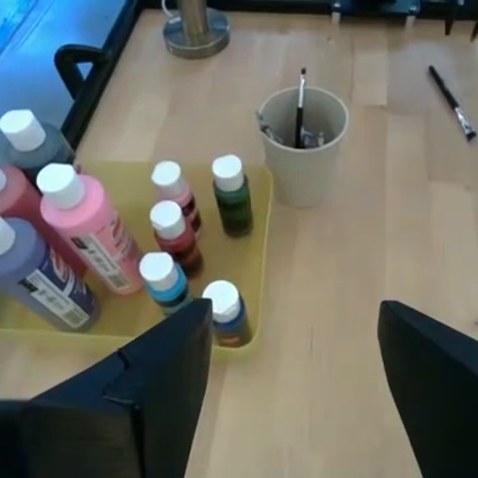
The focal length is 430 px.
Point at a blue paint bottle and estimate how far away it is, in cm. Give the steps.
Location: (166, 284)
Edge pixels: (149, 290), (181, 269)
Apparent size = sqrt((181 - 149)^2 + (290 - 269)^2) = 38 px
True size ≈ 3.0 cm
Depth = focal length * true size / apparent size = 430 * 3.0 / 38 = 33.9 cm
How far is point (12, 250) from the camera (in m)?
0.307
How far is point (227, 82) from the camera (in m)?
0.588
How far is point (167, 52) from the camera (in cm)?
62.9
